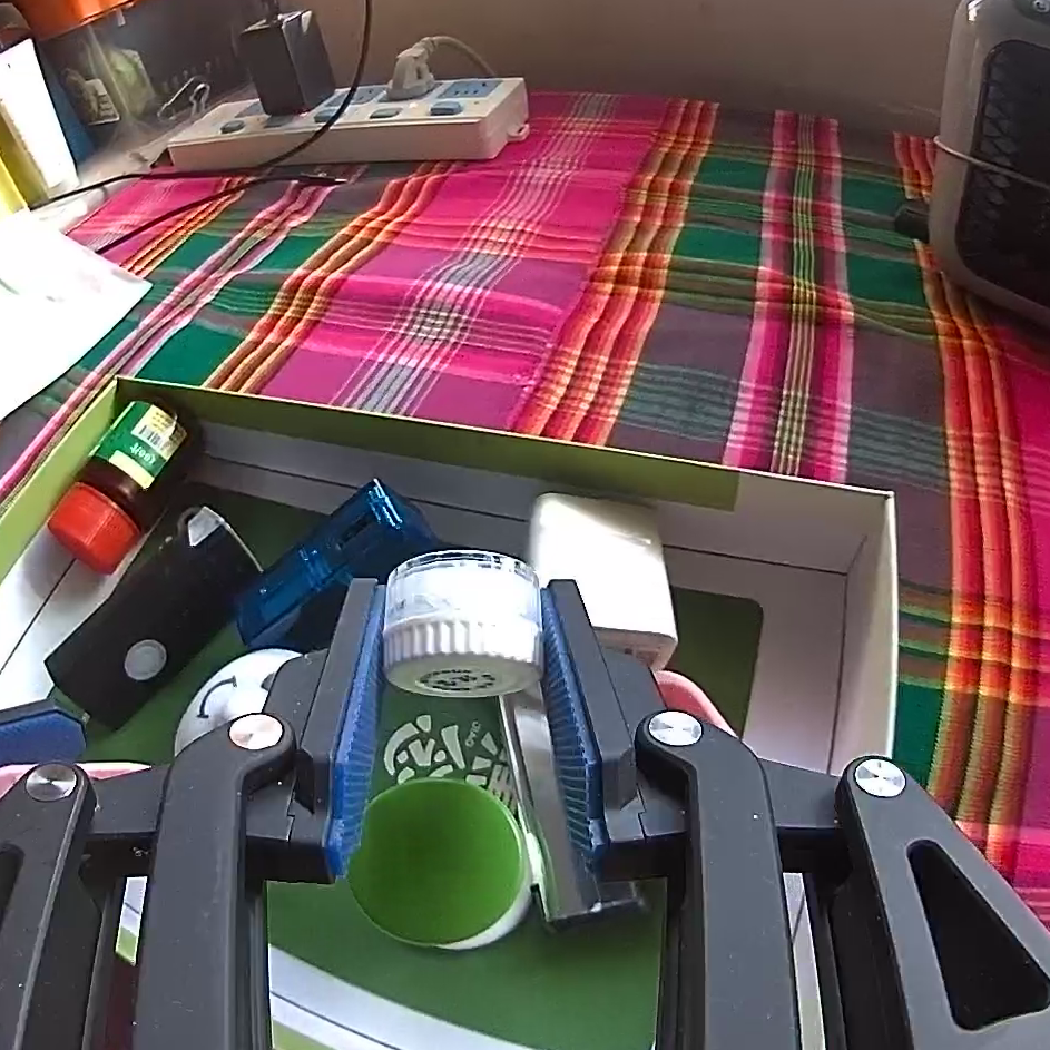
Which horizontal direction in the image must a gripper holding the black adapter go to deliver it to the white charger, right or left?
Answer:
Right
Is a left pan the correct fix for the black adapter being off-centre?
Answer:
Yes
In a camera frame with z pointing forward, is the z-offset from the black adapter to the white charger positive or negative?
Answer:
Negative
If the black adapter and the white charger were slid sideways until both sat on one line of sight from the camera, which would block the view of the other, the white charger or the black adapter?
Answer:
The white charger
